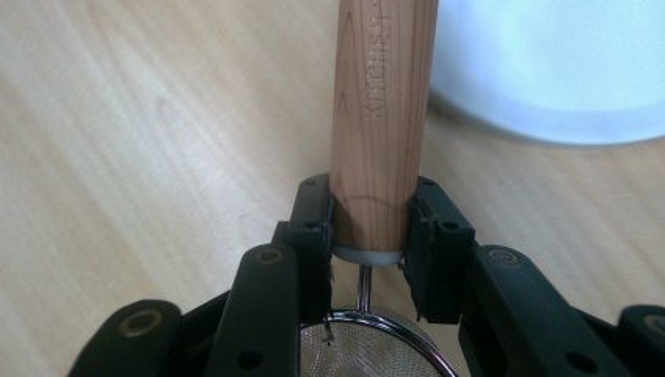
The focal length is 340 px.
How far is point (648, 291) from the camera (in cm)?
14.9
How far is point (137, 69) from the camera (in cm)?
14.9
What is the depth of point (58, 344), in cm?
15.1
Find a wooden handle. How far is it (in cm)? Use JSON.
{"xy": [385, 95], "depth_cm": 8.4}
